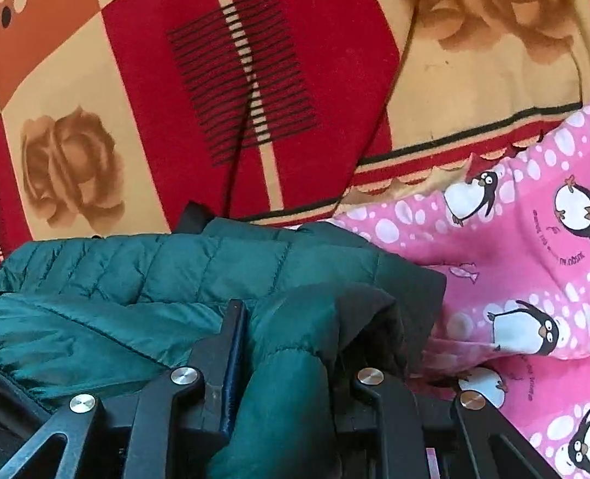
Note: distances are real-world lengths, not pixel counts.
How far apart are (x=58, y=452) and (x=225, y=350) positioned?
0.05m

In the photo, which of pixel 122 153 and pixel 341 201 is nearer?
pixel 341 201

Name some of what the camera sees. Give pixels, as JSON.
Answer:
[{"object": "jacket", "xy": [114, 276]}]

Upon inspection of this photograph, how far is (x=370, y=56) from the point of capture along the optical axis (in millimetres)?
246

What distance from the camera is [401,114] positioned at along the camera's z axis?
0.26 m

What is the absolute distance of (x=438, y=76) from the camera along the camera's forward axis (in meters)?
0.24

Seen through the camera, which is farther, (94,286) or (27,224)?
(27,224)

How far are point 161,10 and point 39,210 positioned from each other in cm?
31.7

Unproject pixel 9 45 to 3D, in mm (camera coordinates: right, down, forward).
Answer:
(-395, -270, 281)

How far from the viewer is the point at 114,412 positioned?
0.07m

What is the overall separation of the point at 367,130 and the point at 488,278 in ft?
0.50

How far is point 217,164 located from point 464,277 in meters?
0.23

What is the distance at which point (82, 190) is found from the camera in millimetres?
344

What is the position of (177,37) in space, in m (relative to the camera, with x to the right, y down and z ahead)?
(-0.109, -0.192, 0.264)

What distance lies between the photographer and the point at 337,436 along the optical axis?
0.07m

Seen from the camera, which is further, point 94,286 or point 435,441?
point 94,286

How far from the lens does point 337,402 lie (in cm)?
7.9

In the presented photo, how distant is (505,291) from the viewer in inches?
8.03
